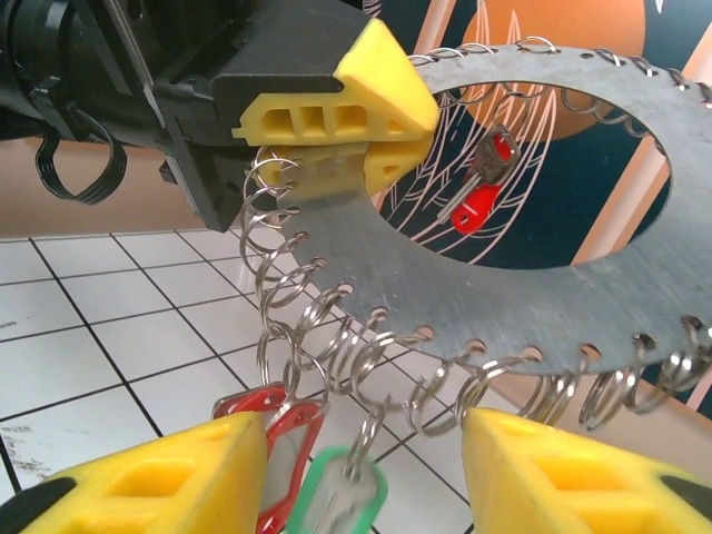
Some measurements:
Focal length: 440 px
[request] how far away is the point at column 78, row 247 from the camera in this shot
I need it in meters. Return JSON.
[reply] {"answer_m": 0.593}
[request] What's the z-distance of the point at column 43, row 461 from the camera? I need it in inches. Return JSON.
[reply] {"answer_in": 12.9}
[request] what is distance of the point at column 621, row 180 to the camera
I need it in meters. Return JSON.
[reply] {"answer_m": 0.511}
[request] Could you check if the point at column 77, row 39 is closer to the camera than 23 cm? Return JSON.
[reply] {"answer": true}
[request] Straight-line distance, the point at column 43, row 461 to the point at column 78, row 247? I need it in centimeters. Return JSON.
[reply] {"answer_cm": 34.9}
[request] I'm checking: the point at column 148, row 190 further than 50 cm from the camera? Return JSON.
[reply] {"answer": true}
